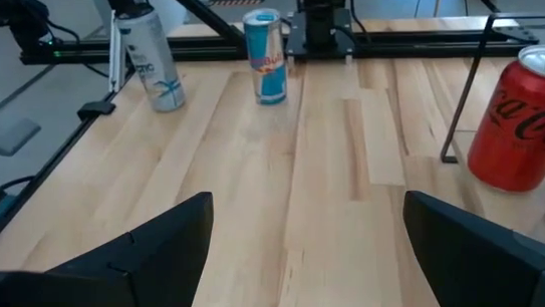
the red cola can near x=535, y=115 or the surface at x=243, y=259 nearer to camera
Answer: the red cola can near x=535, y=115
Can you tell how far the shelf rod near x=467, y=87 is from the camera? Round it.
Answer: 33 centimetres
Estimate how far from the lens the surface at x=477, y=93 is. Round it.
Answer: 49 centimetres
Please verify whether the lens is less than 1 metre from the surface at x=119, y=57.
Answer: yes
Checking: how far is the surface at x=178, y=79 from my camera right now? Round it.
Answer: 52 centimetres
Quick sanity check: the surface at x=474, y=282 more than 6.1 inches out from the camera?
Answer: no
